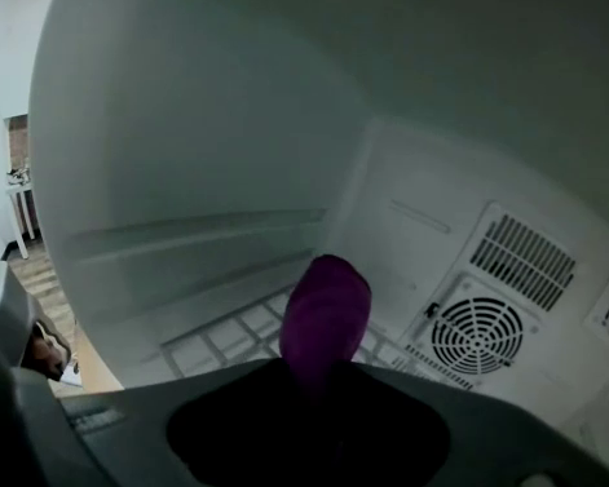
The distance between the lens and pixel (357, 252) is 182 mm.
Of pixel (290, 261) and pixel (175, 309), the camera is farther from pixel (290, 261).
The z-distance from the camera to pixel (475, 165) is 113 mm.
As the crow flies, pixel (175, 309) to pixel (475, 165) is 227 mm.
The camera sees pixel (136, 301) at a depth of 80 mm.
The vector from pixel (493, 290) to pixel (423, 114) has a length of 146 mm.
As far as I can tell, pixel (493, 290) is 115 mm from the camera.
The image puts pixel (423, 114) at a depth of 117 mm.
